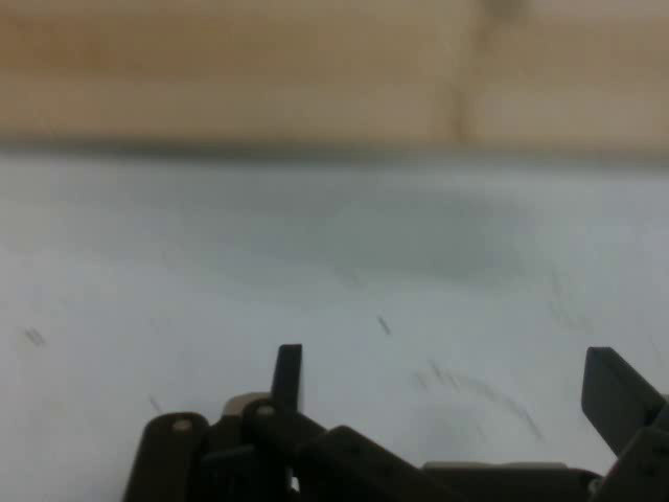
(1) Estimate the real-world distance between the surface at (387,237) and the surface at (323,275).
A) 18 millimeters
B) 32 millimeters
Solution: B) 32 millimeters
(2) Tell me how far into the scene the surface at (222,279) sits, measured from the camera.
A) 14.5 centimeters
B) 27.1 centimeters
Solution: B) 27.1 centimeters
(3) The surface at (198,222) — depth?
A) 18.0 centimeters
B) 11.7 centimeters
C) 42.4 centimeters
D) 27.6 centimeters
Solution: D) 27.6 centimeters
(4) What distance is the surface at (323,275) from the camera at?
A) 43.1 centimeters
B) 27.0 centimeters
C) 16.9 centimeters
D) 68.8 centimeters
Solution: B) 27.0 centimeters
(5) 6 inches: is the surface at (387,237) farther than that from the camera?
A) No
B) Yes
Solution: B) Yes
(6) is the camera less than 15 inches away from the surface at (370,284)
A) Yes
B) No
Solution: A) Yes
